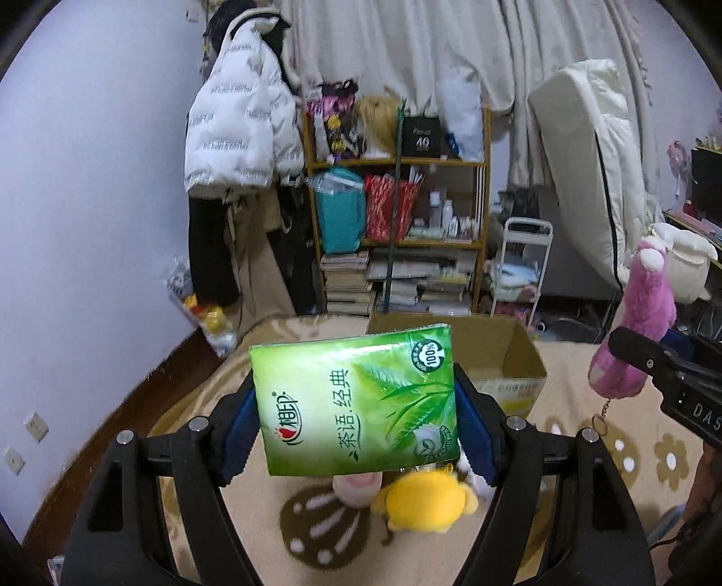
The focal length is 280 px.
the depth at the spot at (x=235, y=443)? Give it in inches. It's 2.7 in away.
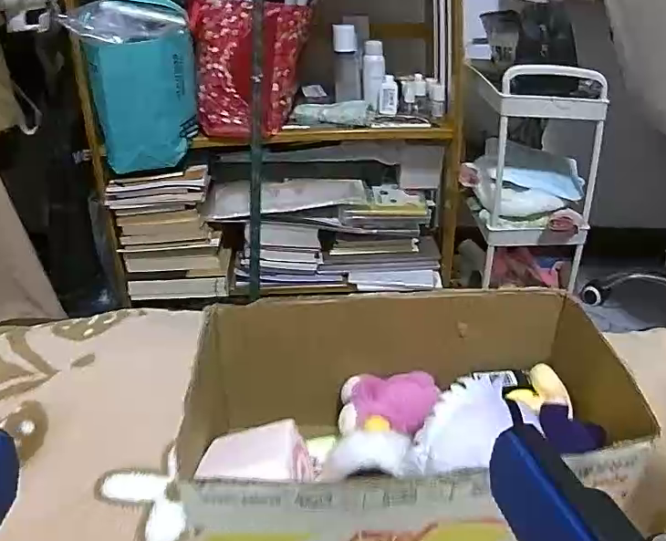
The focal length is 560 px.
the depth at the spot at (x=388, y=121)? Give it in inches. It's 40.5 in away.
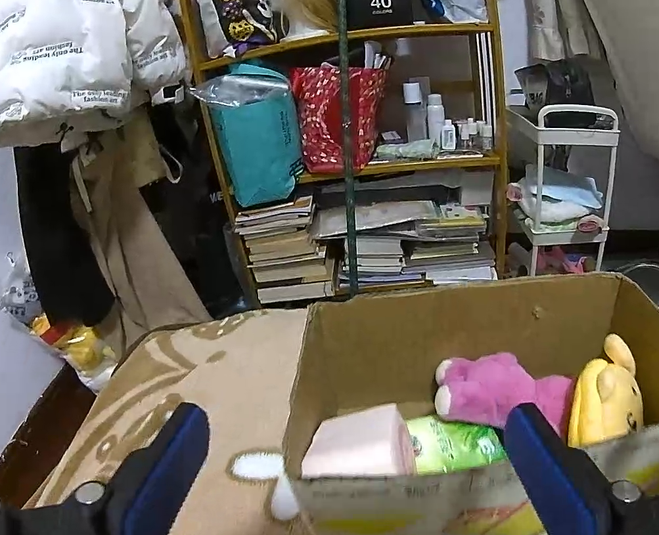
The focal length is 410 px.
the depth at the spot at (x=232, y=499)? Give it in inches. It's 10.4 in away.
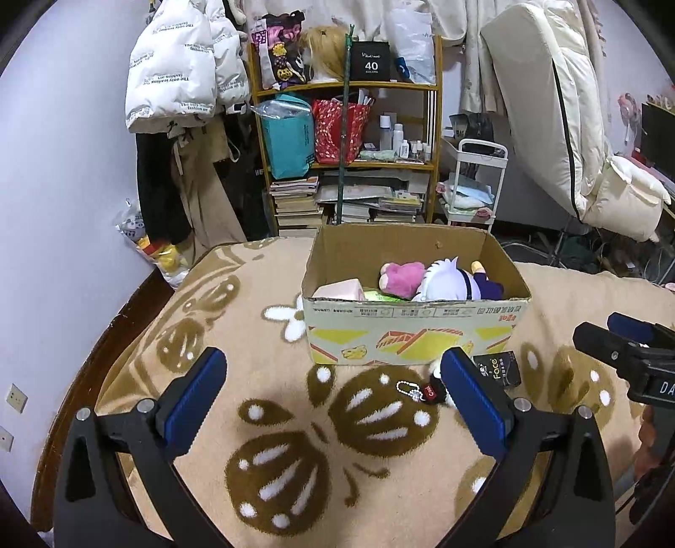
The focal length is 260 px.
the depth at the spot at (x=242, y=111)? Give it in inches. It's 29.4 in away.
